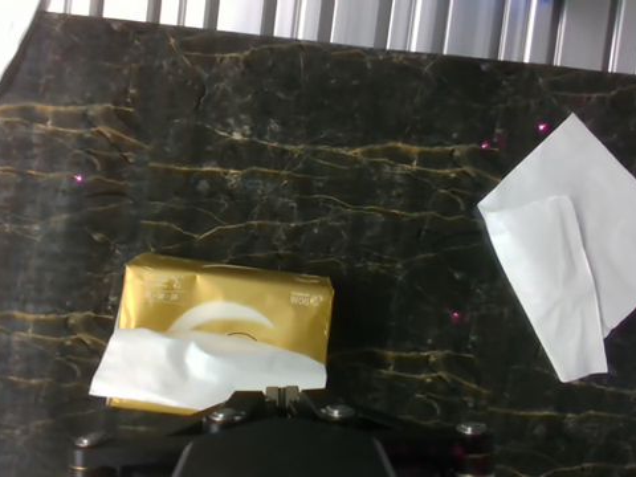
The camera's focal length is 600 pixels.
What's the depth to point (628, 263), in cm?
43.5 cm
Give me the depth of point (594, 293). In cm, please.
43.4 cm
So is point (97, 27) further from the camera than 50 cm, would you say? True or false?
false
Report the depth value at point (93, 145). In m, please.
0.415 m
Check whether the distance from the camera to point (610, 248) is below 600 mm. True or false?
true
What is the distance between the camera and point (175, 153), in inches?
16.5 in
